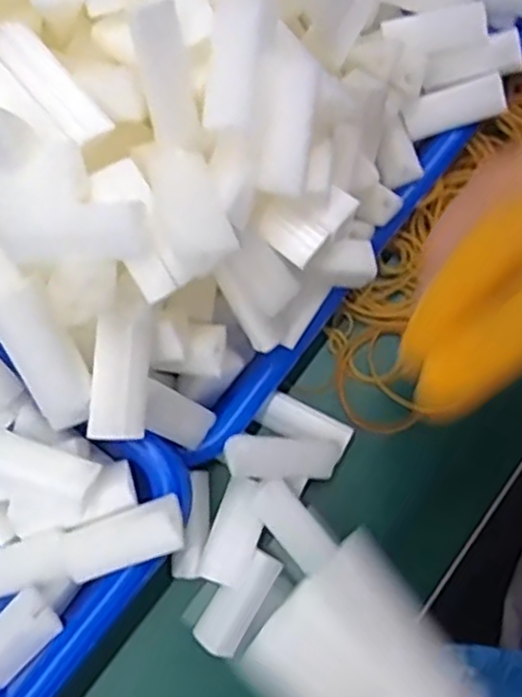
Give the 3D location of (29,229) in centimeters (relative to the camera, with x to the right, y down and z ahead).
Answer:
(-7.1, -3.7, 22.9)

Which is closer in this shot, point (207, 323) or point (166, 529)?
point (166, 529)

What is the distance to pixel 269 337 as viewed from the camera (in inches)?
11.28

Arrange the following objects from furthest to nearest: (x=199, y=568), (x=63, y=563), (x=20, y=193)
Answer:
(x=199, y=568) > (x=63, y=563) > (x=20, y=193)

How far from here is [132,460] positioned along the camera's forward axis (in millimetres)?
288

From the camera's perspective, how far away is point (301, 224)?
0.272 meters

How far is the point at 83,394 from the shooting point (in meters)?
0.255

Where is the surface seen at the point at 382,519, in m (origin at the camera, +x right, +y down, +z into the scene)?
(0.056, 0.078, 0.326)

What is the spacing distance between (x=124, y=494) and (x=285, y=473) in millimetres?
67

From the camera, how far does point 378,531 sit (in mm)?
325

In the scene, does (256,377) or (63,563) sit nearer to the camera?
(63,563)

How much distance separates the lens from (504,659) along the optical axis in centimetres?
33.5

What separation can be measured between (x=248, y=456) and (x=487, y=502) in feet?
0.366

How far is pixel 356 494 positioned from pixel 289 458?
0.043 metres

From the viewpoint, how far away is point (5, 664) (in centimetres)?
28.4

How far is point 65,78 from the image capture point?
24.5 cm

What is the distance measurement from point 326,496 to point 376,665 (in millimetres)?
159

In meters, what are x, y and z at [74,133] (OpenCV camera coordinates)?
(-0.060, -0.070, 0.239)

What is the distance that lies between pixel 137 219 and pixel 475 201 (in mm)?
102

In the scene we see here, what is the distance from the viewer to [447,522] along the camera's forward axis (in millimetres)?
321

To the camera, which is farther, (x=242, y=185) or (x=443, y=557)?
(x=443, y=557)

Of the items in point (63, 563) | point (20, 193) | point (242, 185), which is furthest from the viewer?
point (63, 563)

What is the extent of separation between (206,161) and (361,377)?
0.440ft
